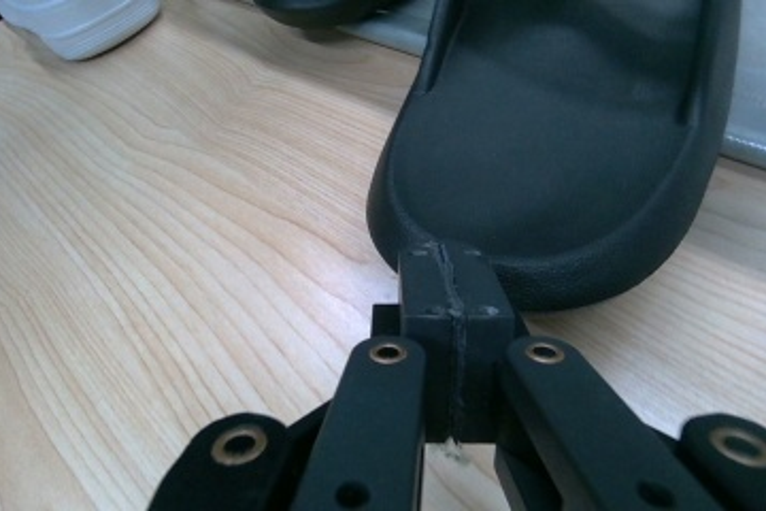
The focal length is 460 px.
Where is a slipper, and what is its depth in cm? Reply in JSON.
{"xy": [550, 152], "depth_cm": 11.3}
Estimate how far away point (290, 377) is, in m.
0.154
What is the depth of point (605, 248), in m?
0.091
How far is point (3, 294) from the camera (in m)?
0.209
